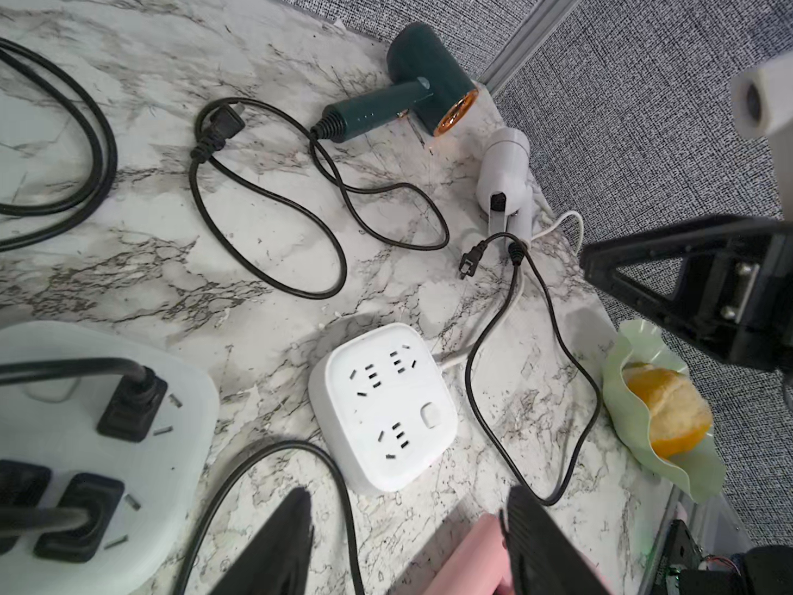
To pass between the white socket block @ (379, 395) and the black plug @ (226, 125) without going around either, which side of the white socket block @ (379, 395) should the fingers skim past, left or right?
Left
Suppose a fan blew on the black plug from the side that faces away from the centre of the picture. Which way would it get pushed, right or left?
Right
